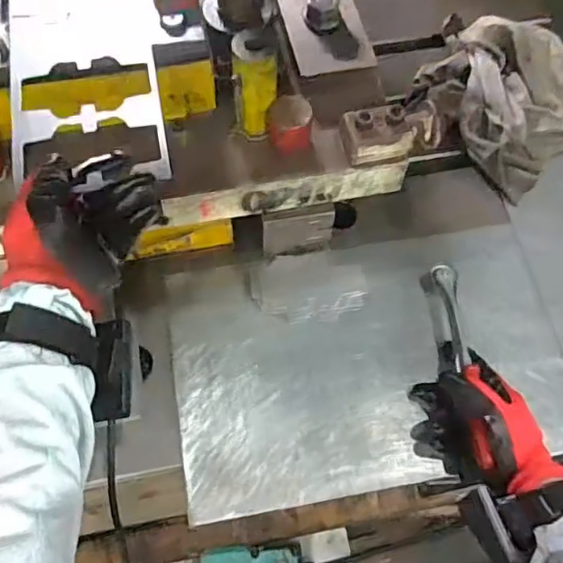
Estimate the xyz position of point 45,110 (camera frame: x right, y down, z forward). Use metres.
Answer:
(-0.195, -0.141, 0.497)

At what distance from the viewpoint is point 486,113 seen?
2.415ft

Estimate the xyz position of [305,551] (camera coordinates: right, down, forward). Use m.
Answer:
(0.051, 0.581, 1.322)

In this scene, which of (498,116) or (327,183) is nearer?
(327,183)

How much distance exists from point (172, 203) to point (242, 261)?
134mm

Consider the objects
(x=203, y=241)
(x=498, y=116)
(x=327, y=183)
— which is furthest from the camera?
(x=498, y=116)

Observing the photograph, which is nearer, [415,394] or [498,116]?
[415,394]

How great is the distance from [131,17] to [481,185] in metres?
0.437

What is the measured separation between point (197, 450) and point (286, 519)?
73.9 cm

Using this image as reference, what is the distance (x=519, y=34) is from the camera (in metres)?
0.758

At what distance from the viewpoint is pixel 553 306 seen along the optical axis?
0.671 metres

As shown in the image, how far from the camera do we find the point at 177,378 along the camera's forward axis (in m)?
0.619

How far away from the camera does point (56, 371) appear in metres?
0.366

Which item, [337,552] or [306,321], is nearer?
[306,321]

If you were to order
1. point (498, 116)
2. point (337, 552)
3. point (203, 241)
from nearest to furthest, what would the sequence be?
point (203, 241)
point (498, 116)
point (337, 552)

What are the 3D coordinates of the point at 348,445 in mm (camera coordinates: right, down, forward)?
(66, 161, 601)

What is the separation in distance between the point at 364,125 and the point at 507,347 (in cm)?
27.9

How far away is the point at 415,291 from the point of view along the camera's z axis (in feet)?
2.186

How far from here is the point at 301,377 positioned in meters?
0.626

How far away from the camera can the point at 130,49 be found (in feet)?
1.732

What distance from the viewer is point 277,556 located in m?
1.237

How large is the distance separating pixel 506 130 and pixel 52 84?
0.508m

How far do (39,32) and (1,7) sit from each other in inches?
1.89
